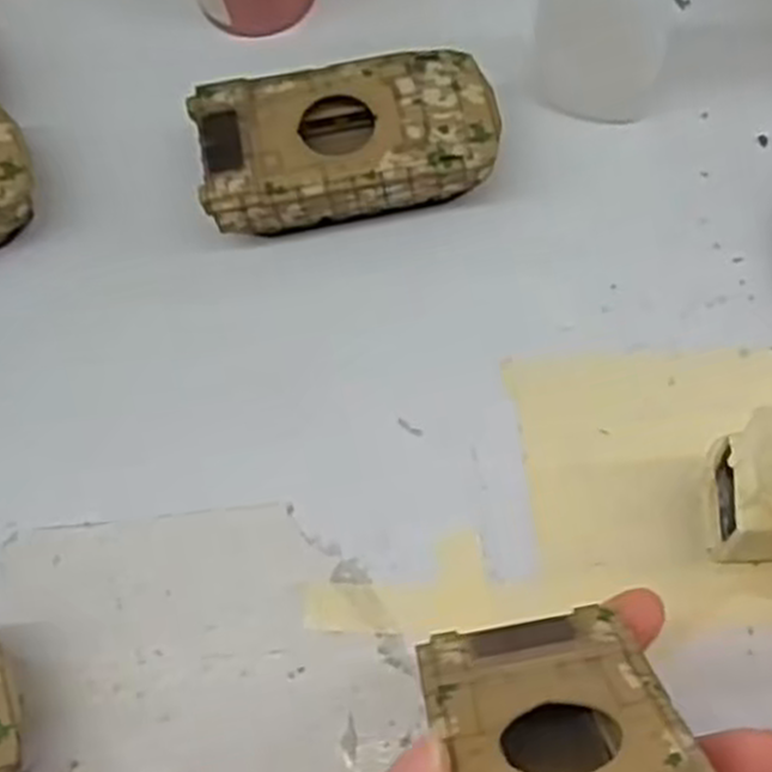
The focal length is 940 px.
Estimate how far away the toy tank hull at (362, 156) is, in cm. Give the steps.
Edge pixels: (201, 166), (501, 118)
True span: about 10.3 cm
Span in the image = sqrt((501 - 201)^2 + (166 - 118)^2) = 304 px
Depth = focal length * true span / span in the image = 940 * 10.3 / 304 = 31.8 cm
